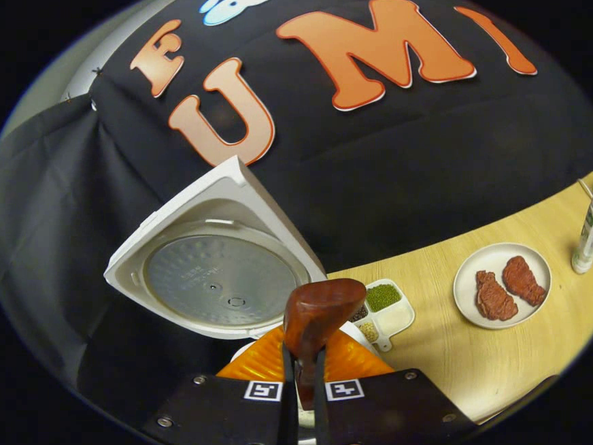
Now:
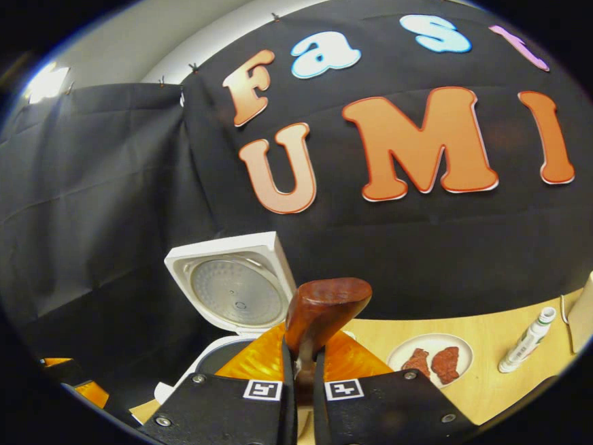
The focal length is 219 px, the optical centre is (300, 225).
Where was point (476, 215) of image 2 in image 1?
[470, 105]
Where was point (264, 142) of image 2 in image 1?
[192, 98]
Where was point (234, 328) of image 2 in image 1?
[247, 334]
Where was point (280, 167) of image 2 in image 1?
[221, 115]
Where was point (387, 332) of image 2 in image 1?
[426, 263]
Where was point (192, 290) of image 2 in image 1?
[161, 305]
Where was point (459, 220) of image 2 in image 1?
[455, 113]
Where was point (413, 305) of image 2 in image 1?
[438, 226]
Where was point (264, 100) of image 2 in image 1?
[179, 59]
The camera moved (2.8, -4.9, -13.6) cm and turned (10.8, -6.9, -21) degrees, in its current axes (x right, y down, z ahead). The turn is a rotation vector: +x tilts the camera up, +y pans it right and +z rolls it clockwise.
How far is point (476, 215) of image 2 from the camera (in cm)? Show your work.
In image 1: (470, 105)
Lens distortion: too large to triangulate
Depth by eye ≈ 39.4 cm
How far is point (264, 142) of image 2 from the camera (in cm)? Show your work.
In image 1: (192, 98)
Lens distortion: too large to triangulate
Depth by eye ≈ 62.7 cm
